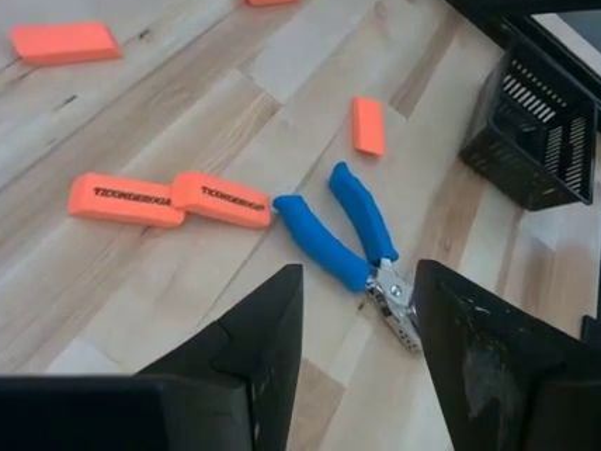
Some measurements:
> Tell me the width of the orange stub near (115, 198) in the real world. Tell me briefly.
About 0.023 m.
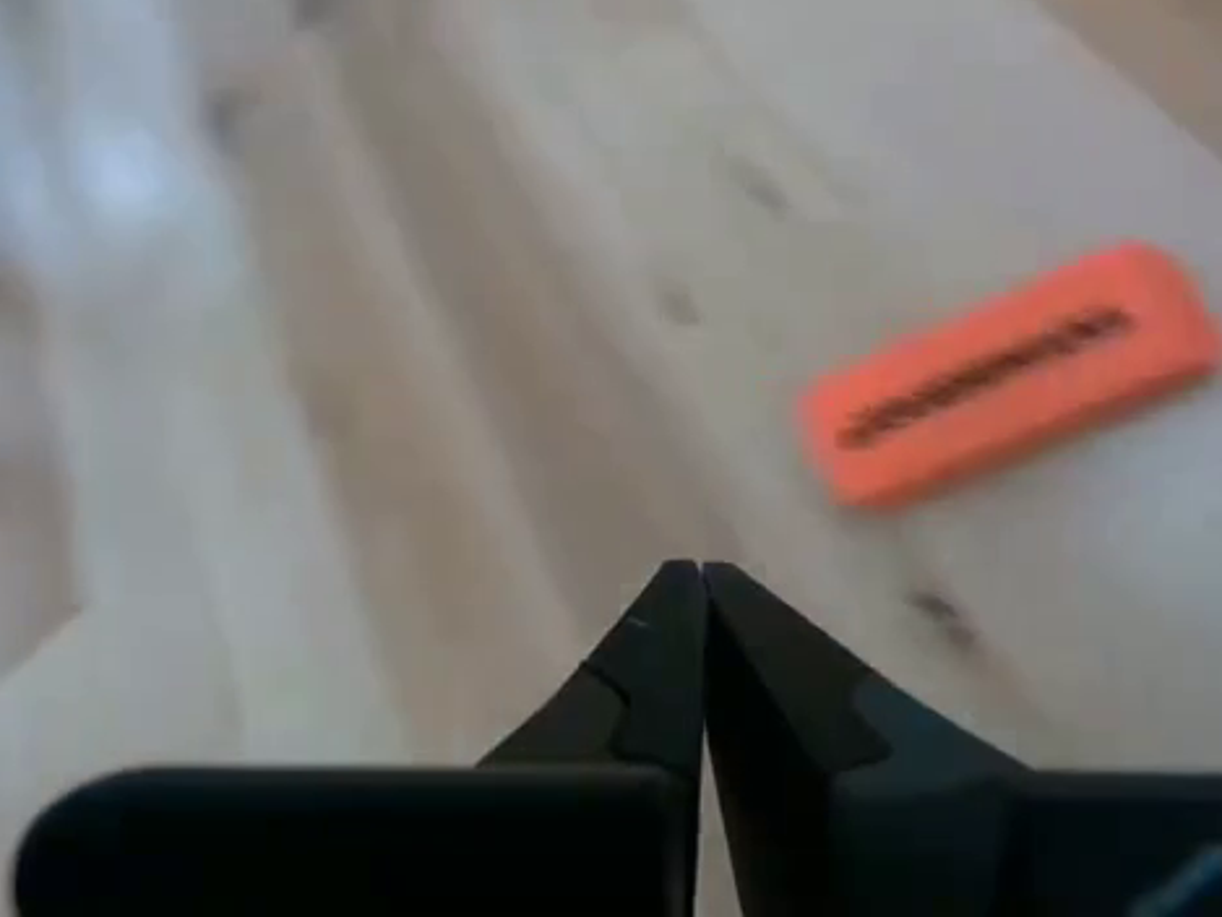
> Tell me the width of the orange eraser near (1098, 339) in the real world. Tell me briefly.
About 0.024 m.
